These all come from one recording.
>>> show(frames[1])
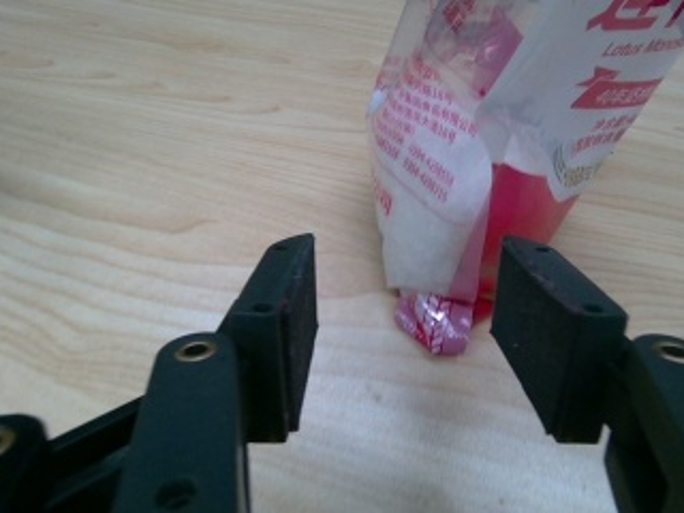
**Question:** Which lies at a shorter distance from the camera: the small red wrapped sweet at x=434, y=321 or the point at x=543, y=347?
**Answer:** the point at x=543, y=347

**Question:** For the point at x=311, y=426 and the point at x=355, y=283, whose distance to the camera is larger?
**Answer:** the point at x=355, y=283

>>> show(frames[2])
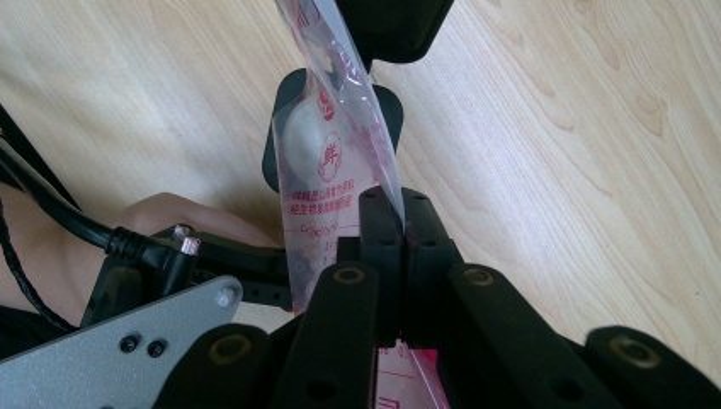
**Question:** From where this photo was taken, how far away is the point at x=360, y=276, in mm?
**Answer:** 76 mm

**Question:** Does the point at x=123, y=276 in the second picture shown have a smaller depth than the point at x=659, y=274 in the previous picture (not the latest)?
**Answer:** yes

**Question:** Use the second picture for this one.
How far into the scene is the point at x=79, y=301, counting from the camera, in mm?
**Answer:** 196 mm

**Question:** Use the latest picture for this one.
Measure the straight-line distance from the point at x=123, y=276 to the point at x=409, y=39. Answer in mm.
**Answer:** 160 mm

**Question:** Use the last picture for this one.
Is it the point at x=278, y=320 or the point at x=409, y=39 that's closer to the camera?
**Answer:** the point at x=409, y=39

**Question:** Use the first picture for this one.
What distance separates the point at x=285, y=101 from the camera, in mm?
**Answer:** 277 mm

